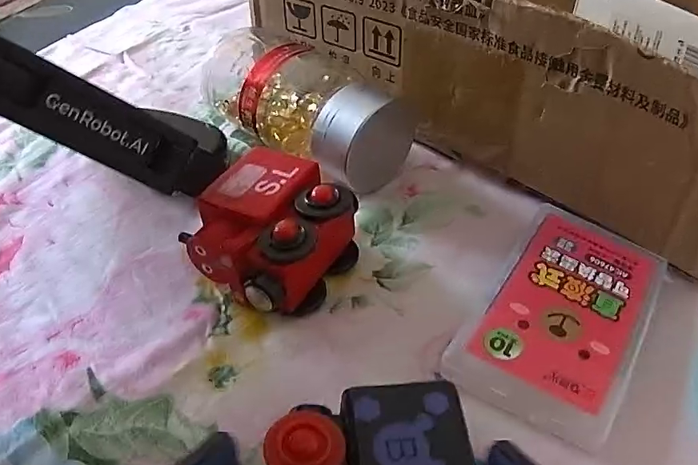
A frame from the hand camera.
Q: Would the red engine seen at (278, 229) have a bigger row number than the jar seen at (278, 88) in an image array where row 0 is the top?
A: Yes.
Q: If this image were a map with north pointing down, which of the jar seen at (278, 88) or the red engine seen at (278, 229) would lie further north?
A: The red engine.
